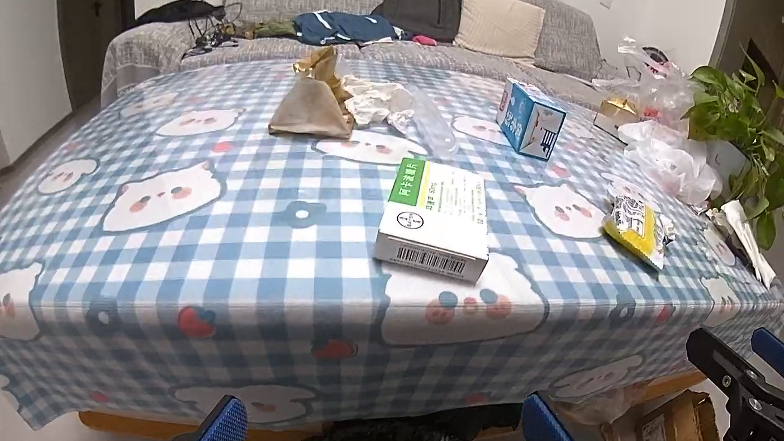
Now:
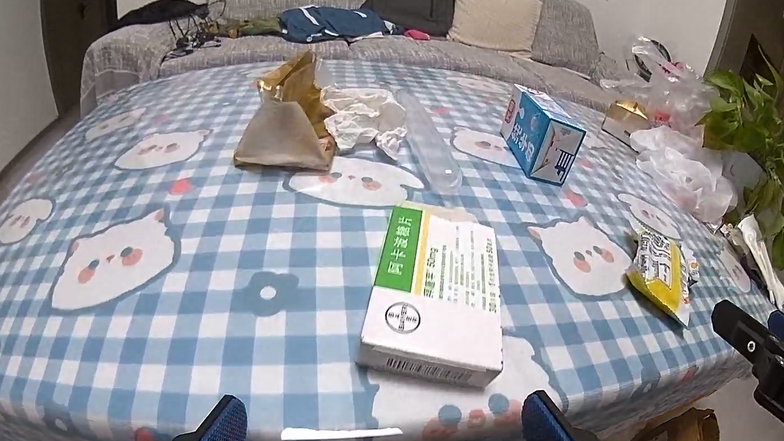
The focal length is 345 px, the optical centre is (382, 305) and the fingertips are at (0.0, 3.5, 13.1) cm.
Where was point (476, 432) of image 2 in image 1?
[471, 321]
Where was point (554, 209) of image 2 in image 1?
[539, 176]
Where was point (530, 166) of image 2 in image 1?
[519, 143]
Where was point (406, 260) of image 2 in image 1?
[412, 188]
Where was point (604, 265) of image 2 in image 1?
[583, 219]
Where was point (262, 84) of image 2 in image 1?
[297, 66]
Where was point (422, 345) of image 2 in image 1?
[425, 238]
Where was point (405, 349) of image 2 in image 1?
[412, 239]
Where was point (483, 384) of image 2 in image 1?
[474, 279]
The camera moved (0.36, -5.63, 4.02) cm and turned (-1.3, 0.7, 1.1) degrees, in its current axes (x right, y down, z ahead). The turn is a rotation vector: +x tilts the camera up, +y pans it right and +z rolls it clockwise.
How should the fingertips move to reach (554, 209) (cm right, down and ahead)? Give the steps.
In image 1: (539, 176)
Lens distortion: too large to triangulate
Estimated depth ≈ 25.8 cm
Right of the camera ≈ 14.5 cm
Down from the camera ≈ -8.1 cm
Offset = (right, down, depth) - fingertips = (14.5, -8.1, 25.8) - (0.0, 3.5, 13.1) = (14.5, -11.6, 12.7) cm
Would the fingertips close on that exact spot? no
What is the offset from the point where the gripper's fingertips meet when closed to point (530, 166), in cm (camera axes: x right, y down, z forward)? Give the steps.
In image 1: (519, 143)
Lens distortion: too large to triangulate
Estimated depth ≈ 27.7 cm
Right of the camera ≈ 13.6 cm
Down from the camera ≈ -12.7 cm
Offset = (right, down, depth) - fingertips = (13.6, -12.7, 27.7) - (0.0, 3.5, 13.1) = (13.6, -16.2, 14.6) cm
Would the fingertips close on that exact spot? no
